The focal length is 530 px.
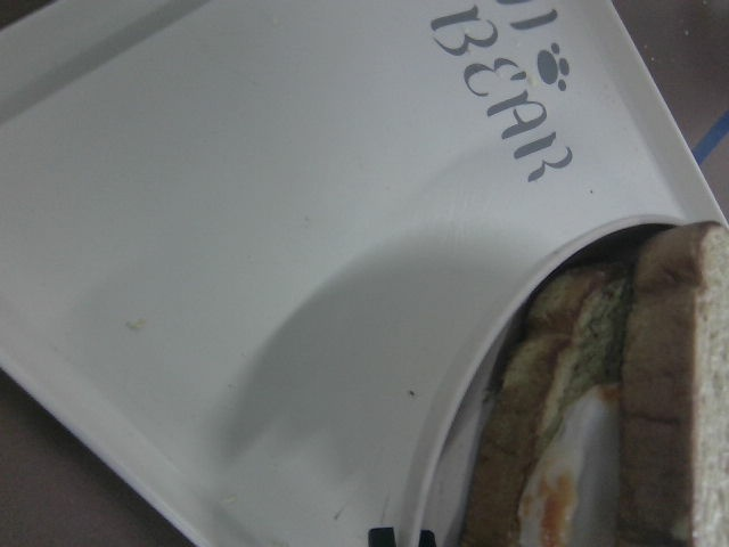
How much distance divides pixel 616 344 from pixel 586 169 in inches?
4.69

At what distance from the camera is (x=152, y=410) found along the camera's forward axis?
0.507ft

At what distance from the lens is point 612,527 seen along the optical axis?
131mm

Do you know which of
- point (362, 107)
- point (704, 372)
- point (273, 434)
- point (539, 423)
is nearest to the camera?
point (704, 372)

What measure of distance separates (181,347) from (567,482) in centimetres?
11.5

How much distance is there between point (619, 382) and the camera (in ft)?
0.475

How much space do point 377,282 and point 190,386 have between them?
7.3 centimetres

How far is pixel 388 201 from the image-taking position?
196 mm

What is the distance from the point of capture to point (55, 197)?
0.147m

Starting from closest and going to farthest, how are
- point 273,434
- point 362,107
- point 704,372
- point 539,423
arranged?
point 704,372 < point 539,423 < point 273,434 < point 362,107

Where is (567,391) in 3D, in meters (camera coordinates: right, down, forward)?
(0.058, 0.033, 0.151)

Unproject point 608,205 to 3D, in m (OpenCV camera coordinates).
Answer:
(0.115, -0.034, 0.251)

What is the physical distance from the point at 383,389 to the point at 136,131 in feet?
0.384

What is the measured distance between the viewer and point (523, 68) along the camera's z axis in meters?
0.230

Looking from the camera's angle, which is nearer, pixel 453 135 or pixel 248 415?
pixel 248 415

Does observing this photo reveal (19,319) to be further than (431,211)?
No

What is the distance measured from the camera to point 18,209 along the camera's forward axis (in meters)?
0.142

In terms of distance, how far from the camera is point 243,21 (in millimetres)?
173

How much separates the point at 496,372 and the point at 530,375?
13 mm

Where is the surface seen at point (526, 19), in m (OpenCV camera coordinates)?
(0.071, -0.112, 0.232)

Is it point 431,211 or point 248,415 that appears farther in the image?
point 431,211

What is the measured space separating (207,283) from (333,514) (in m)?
0.089

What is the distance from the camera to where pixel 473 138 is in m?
0.215
